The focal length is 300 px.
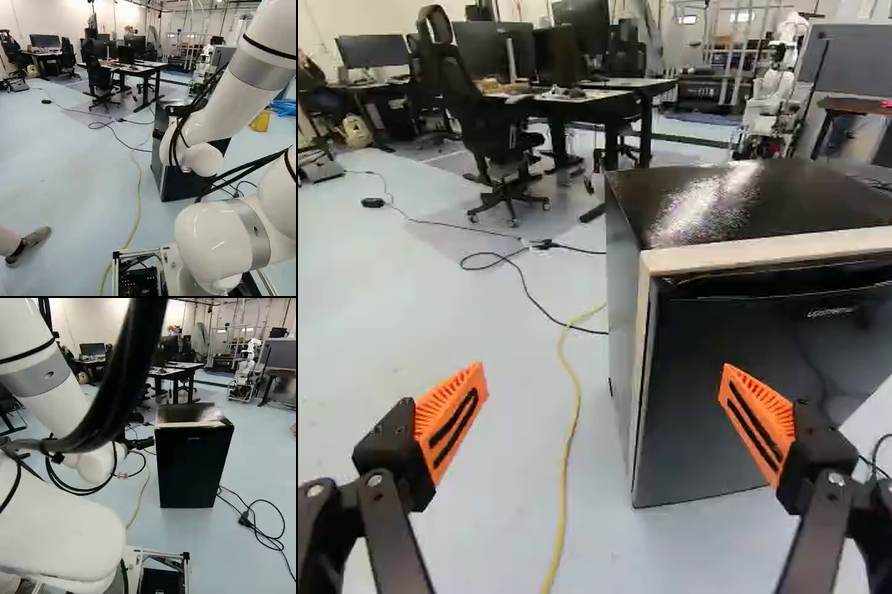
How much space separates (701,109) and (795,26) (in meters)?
3.560

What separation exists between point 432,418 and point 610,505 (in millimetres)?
892

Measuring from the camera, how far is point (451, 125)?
16.420 ft

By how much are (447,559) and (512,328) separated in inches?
34.12

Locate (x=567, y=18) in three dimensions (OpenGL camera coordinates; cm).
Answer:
(-19.6, 198.7, -216.1)

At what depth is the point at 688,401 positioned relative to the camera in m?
0.481

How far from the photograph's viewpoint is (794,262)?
0.355 metres

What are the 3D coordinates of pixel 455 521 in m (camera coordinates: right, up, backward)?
(-0.394, -0.637, -0.814)

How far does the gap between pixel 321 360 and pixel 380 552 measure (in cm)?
171.5

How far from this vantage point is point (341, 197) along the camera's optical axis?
302.9 centimetres

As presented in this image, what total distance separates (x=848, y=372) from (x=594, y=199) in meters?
2.487

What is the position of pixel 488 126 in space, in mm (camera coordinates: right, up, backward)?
(-663, 1055, -1897)

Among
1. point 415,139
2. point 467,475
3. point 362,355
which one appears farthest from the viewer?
point 415,139

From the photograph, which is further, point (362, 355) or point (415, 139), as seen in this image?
point (415, 139)

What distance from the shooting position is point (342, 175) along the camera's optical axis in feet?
12.186

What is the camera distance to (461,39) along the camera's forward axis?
6.140 feet

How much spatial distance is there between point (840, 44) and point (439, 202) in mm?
3710

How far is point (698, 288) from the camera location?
0.342 m

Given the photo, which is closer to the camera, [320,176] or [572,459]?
[572,459]

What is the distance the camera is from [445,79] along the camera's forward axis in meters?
1.763

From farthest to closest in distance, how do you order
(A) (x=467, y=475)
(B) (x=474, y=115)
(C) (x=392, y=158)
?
(C) (x=392, y=158), (B) (x=474, y=115), (A) (x=467, y=475)

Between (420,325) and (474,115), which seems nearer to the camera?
(420,325)

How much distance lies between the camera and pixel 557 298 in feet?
5.239
